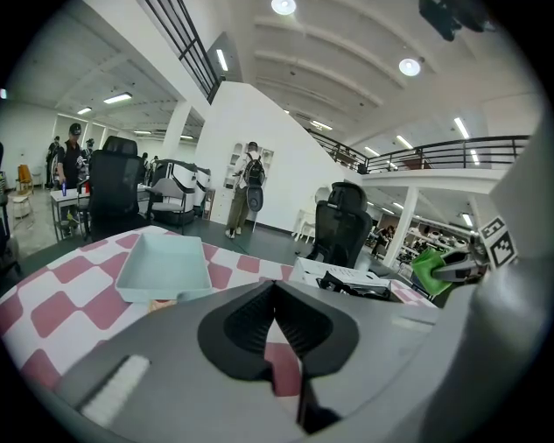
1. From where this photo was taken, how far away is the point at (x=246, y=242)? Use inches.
88.8
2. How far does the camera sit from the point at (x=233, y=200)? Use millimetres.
2325
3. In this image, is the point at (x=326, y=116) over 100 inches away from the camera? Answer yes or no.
Yes
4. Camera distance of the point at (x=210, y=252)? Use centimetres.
36.1
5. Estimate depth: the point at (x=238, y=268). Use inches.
13.3
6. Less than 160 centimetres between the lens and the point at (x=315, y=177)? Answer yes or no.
No
